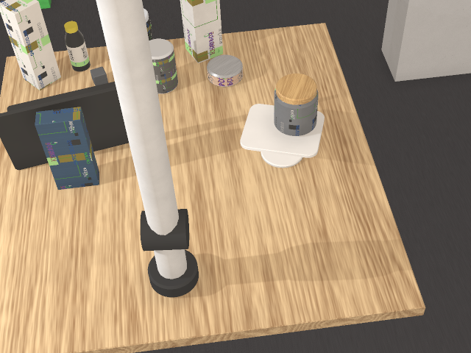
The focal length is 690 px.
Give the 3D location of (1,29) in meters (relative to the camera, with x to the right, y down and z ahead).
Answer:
(-1.047, -0.656, 3.071)

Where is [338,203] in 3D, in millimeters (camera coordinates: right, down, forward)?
(206, 54, 1377)

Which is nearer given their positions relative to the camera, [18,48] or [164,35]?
[18,48]

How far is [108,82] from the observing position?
1.653m

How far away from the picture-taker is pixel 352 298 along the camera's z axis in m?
1.231

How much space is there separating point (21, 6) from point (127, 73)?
0.756m

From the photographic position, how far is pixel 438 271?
7.007ft

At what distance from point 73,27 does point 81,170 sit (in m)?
0.398

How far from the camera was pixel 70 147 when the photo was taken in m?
1.344

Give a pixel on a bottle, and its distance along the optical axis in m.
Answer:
(76, 47), 1.631 m

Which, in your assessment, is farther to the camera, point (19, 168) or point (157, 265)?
point (19, 168)

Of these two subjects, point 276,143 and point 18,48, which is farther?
point 18,48

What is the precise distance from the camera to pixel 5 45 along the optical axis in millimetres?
2994

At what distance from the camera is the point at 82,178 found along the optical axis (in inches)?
55.63

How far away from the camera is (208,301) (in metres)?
1.238

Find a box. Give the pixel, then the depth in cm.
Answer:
(68, 147), 134.3 cm

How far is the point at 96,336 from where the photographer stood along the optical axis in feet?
3.939

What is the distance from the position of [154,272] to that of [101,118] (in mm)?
359

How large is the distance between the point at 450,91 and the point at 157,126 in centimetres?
199.1
